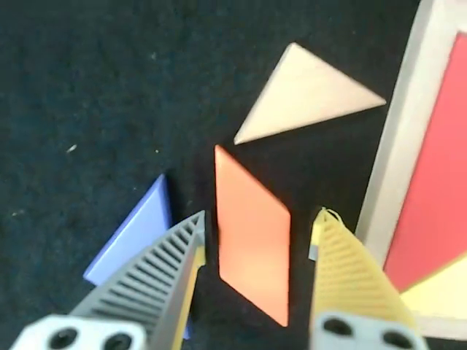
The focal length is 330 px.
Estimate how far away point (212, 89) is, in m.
0.108
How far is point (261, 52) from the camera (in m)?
0.105
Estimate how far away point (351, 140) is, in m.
0.113
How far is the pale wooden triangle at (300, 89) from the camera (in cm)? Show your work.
Actual size ≈ 2.6 cm
Opposite edges: (289, 45), (310, 124)
Apparent size = √((310 − 289)² + (124 − 45)²) = 82 px
Distance from the camera = focal length × actual size / apparent size = 330 × 2.6 / 82 = 10.5 cm
